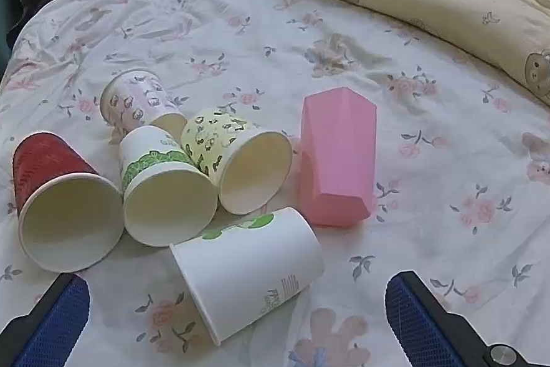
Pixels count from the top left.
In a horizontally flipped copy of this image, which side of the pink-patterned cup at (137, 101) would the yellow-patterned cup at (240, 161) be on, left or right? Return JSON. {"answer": "left"}
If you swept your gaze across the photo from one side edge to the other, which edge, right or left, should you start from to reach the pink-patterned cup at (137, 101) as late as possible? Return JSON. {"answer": "right"}
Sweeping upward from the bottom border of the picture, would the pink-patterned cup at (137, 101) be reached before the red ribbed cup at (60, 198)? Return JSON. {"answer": "no"}
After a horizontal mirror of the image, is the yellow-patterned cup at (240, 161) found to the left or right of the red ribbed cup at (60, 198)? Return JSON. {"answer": "left"}
